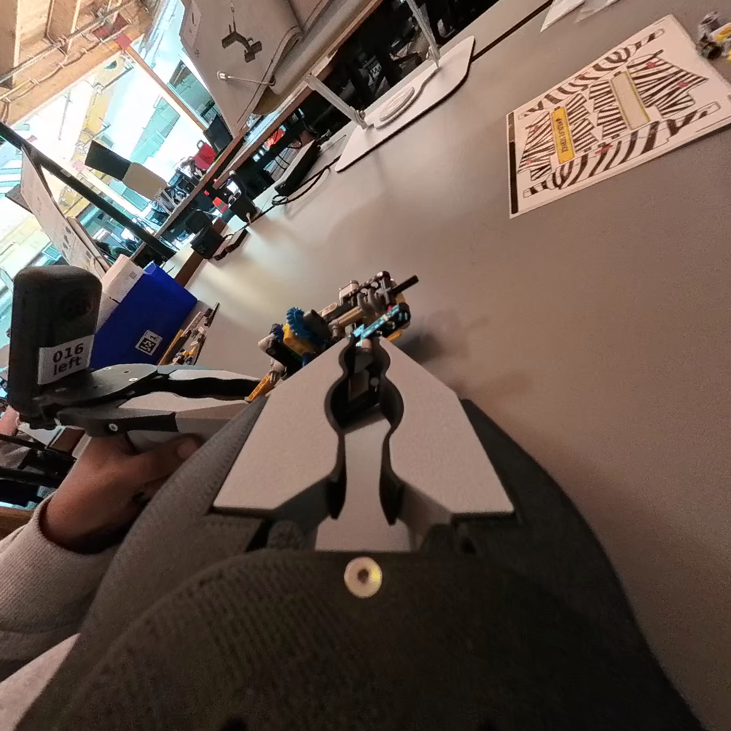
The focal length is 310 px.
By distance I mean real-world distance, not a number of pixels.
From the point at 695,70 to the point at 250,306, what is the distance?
1.452ft

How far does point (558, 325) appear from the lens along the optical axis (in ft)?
0.482

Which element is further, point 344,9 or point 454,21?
point 454,21

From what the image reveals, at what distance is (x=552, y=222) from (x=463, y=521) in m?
0.190

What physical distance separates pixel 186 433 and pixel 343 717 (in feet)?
0.692

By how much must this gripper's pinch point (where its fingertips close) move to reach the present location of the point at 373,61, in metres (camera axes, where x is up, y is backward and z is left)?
(1.836, -1.714, -0.050)

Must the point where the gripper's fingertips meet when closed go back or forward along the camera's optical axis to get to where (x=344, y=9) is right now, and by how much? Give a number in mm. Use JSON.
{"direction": "forward", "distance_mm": 177}

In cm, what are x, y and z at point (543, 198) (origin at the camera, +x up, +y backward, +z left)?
(10.7, -19.6, -11.4)

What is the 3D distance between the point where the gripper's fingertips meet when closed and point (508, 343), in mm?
75

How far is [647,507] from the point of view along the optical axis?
0.323ft

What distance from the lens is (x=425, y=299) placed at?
0.708 feet

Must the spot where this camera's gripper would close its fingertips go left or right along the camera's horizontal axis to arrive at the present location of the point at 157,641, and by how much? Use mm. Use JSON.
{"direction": "left", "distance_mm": 29}

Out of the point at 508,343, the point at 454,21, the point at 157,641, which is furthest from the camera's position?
the point at 454,21

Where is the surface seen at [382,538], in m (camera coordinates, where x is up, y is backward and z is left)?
(-0.082, -0.147, -0.008)

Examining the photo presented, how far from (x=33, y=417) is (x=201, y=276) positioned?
2.044 ft

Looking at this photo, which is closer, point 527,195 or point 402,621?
point 402,621

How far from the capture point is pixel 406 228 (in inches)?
11.10

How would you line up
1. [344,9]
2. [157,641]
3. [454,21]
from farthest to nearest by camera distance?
[454,21] > [344,9] > [157,641]

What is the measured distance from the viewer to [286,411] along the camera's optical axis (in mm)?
89

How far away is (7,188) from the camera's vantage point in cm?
432.3

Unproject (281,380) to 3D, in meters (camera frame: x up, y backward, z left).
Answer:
(-0.011, -0.223, 0.061)

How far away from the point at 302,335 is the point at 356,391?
0.154 feet

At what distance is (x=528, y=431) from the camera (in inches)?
5.18

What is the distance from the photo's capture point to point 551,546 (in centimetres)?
5.8

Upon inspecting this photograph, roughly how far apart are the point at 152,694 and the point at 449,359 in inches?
6.41

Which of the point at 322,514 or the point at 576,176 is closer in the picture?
the point at 322,514

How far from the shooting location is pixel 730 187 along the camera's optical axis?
0.132 m
